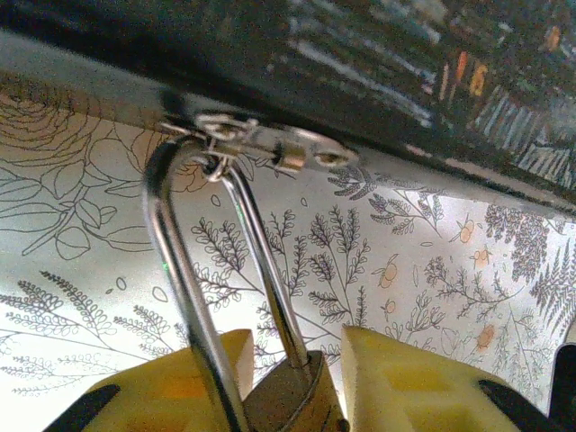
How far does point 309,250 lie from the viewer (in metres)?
0.150

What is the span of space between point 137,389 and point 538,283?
32.5 centimetres

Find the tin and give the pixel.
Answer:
(361, 54)

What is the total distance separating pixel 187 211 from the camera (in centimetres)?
11.9

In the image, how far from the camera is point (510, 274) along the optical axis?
258mm

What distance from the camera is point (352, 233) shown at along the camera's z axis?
16.2cm

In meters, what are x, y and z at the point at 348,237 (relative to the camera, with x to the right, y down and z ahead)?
(0.026, 0.009, 0.161)

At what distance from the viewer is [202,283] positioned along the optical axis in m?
0.126

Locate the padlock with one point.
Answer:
(289, 396)

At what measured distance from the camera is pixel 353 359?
0.075 m

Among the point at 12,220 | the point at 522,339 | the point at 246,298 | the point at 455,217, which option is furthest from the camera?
the point at 522,339

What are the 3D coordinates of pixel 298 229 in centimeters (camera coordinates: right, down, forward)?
(0.3, 0.5, 14.5)

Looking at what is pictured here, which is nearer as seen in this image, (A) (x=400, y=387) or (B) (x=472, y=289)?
(A) (x=400, y=387)

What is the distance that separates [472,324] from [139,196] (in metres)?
0.229

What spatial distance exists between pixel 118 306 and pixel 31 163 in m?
0.049

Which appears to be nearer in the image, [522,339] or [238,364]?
[238,364]

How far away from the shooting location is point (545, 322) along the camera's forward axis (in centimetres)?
31.2

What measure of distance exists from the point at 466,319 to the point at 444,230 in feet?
0.245

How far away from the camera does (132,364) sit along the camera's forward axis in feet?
0.386
